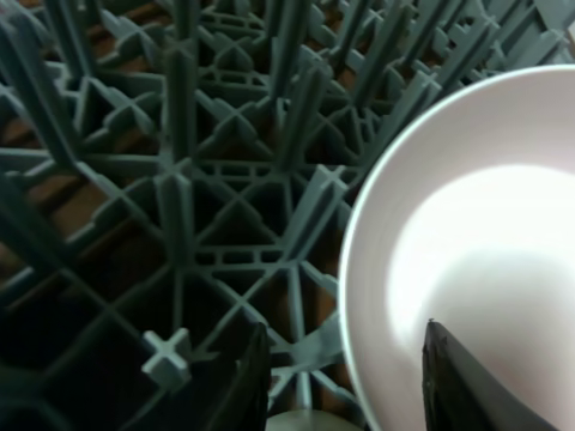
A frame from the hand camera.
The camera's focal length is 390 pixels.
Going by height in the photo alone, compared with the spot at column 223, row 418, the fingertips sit higher.
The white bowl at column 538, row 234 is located 8 centimetres from the end effector's fingertips.
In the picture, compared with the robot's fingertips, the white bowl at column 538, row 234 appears higher.
